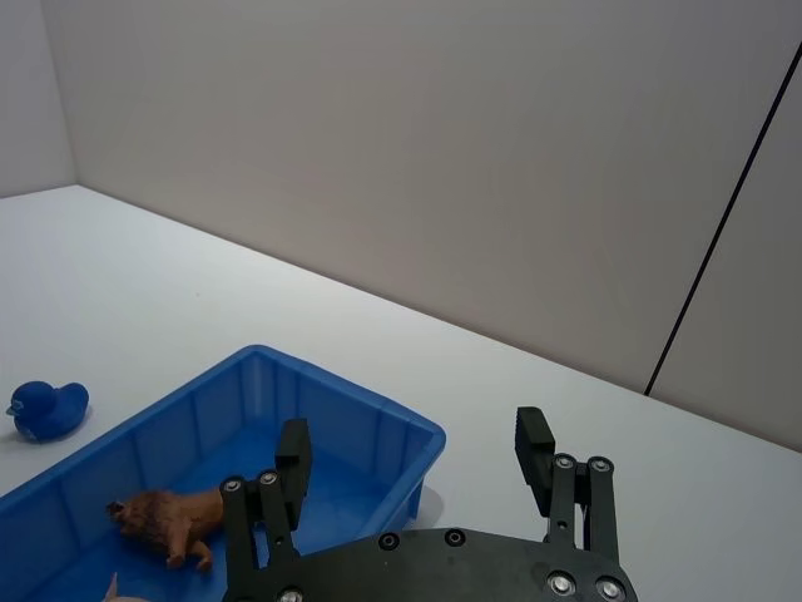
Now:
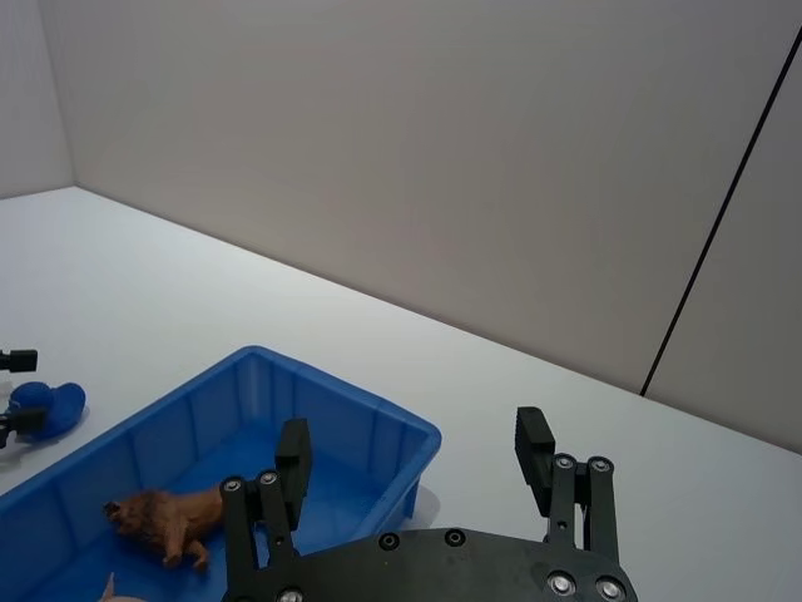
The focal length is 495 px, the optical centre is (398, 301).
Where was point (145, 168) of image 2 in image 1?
[148, 167]
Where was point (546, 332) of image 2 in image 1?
[550, 332]
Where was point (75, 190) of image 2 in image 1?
[78, 188]
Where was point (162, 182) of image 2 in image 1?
[164, 181]
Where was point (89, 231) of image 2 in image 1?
[92, 230]
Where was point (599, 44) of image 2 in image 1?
[604, 41]
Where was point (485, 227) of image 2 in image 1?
[489, 226]
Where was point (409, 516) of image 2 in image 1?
[412, 516]
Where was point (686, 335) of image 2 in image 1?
[691, 334]
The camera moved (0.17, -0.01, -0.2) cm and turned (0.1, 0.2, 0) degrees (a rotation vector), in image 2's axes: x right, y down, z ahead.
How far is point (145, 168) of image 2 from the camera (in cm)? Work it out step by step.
Same point in image 1: (148, 167)
Lens distortion: small
Without the rotation = (148, 167) rotated by (-0.1, -0.2, 0) degrees = (146, 168)
Shift in x = 146 - 145 = 1 px, too small to triangulate
Depth ≈ 78.4 cm
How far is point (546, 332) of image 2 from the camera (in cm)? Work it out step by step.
Same point in image 1: (550, 332)
Lens distortion: small
Without the rotation = (550, 332) rotated by (-0.1, -0.2, 0) degrees = (548, 333)
Shift in x = 548 - 546 = 2 px, too small to triangulate
Depth ≈ 54.9 cm
